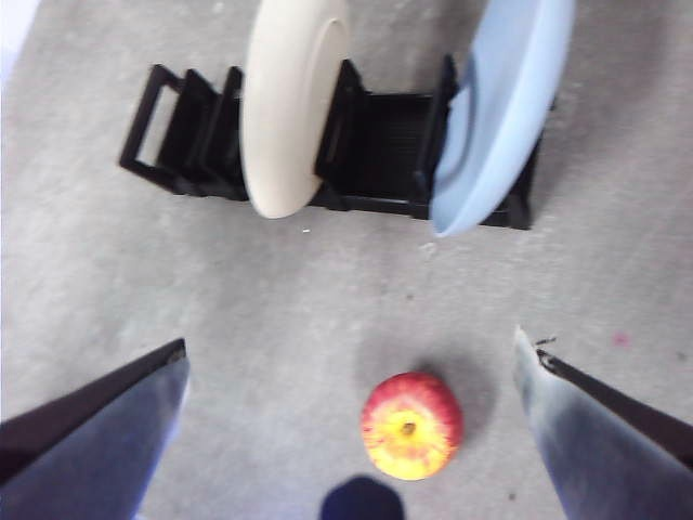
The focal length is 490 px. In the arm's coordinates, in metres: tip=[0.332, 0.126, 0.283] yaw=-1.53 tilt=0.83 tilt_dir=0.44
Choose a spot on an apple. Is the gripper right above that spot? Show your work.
Apple: at (412, 425)
Spot straight below the gripper: (494, 416)
Offset right in the picture ≈ -0.046 m
Offset up in the picture ≈ -0.009 m
Picture right, in the arm's axes = (cos(yaw), sin(yaw)) = (cos(-1.53), sin(-1.53)) = (0.041, -0.999)
Picture up, in the arm's axes = (-sin(yaw), cos(yaw)) = (0.999, 0.041)
Move = offset right × picture right + offset up × picture up = -0.046 × (0.041, -0.999) + (-0.009) × (0.999, 0.041) = (-0.011, 0.046) m
New position = tip + move = (0.332, 0.126) + (-0.011, 0.046) = (0.321, 0.172) m
Distance to move = √((-0.011)² + 0.046²) = 0.047 m
Lined up (within 0.02 m)? 0.047 ≥ 0.02, so no
